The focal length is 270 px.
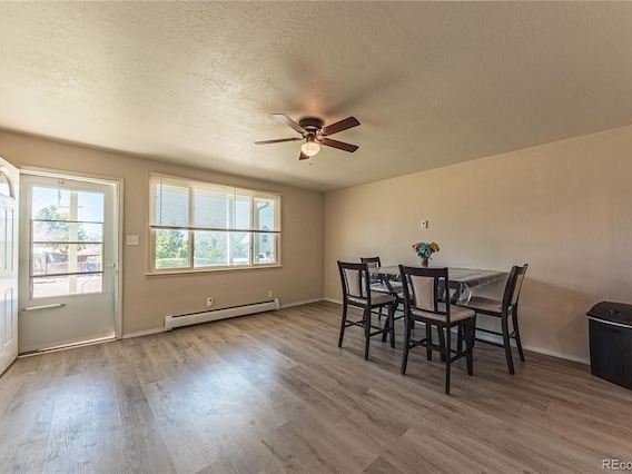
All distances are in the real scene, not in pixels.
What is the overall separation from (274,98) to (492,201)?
10.0 feet

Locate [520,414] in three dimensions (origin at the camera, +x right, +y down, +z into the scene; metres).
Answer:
(1.49, 1.29, 1.95)

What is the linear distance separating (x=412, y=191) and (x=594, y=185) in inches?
83.0

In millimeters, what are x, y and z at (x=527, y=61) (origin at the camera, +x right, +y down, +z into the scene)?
(1357, -1123, 1713)

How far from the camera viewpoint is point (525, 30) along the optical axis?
147 cm

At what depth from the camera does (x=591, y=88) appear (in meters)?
2.00

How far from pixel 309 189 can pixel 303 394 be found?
13.7 feet

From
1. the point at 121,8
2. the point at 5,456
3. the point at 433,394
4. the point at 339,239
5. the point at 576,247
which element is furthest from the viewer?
the point at 339,239

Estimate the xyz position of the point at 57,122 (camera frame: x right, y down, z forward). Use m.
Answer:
(-2.53, -1.11, 2.65)

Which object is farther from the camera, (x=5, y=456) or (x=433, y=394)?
(x=433, y=394)

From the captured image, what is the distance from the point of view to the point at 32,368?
270cm

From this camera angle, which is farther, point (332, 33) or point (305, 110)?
point (305, 110)

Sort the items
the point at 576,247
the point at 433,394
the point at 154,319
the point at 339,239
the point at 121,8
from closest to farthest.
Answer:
the point at 121,8 → the point at 433,394 → the point at 576,247 → the point at 154,319 → the point at 339,239

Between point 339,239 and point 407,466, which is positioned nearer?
point 407,466

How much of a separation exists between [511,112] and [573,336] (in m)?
2.47

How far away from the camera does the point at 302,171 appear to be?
14.2ft

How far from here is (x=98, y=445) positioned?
66.2 inches

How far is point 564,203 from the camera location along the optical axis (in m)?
2.99

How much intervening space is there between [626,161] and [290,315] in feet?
15.0

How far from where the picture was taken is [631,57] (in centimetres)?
167

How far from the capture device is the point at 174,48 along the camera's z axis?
162cm

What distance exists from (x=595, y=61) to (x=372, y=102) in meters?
1.43

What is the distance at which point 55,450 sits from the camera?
1.64 metres
